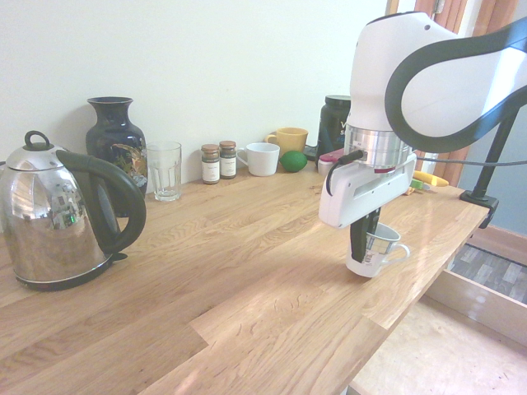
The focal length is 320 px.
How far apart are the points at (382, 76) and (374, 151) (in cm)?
9.0
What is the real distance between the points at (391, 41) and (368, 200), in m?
0.202
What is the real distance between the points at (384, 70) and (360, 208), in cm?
17.9
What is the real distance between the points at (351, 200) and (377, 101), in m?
0.127
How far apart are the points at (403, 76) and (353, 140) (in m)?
0.138
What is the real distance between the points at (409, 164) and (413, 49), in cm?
19.1
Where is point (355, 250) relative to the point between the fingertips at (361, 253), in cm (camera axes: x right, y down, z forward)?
-1.1, -0.5, -0.5
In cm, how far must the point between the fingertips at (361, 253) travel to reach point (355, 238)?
3.7
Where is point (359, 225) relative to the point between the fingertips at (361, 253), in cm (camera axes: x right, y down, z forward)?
-1.5, -4.9, -4.0
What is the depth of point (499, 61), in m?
0.253
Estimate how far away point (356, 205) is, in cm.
43.6
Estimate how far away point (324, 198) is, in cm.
42.6
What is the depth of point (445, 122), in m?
0.280
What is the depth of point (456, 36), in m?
0.349
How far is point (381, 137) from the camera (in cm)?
40.7
